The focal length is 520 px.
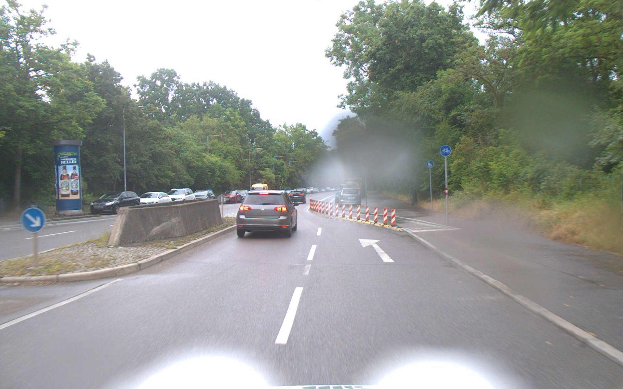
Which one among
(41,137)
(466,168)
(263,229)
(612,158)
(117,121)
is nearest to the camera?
(612,158)

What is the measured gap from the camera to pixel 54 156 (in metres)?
32.2

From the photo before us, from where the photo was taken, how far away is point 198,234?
15597mm

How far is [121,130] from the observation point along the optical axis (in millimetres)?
44960

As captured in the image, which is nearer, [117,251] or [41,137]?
[117,251]

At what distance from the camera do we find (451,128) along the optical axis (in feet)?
125

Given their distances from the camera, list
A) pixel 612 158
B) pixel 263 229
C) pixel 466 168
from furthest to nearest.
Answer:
pixel 466 168
pixel 263 229
pixel 612 158

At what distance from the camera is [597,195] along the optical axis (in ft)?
54.6

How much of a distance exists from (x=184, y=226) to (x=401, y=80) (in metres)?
28.7

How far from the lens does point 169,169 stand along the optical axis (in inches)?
2126

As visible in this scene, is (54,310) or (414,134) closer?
(54,310)

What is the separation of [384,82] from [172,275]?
3571 centimetres

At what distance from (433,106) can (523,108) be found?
229 inches

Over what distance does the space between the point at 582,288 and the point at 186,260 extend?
7.81 meters

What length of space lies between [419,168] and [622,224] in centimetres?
2029

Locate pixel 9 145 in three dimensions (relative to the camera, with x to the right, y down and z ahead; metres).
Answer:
(-17.20, -2.44, 29.37)

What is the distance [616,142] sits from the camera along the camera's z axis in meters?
11.6

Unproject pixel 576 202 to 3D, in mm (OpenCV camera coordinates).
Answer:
(7591, 314, 15311)

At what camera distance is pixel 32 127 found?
31065 mm

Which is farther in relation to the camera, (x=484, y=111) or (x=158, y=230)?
(x=484, y=111)

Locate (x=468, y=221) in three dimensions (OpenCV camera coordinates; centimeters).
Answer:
(620, 119, 2136)

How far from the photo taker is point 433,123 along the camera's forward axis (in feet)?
113

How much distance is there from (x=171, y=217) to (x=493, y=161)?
57.7 feet
